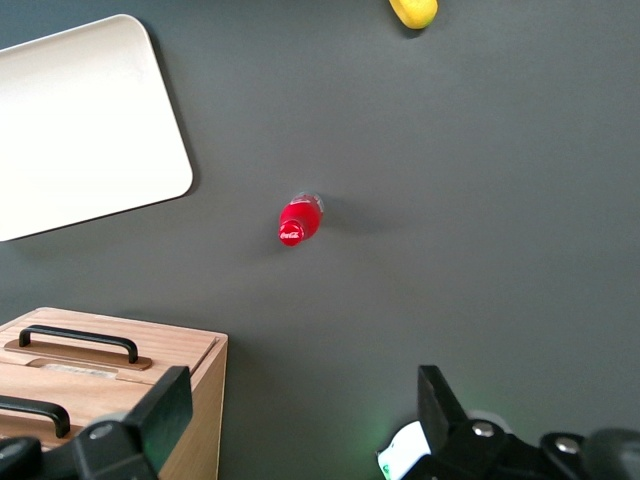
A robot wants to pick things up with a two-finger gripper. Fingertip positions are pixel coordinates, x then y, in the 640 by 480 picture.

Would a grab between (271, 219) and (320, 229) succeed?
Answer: Yes

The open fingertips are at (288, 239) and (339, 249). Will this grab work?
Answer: No

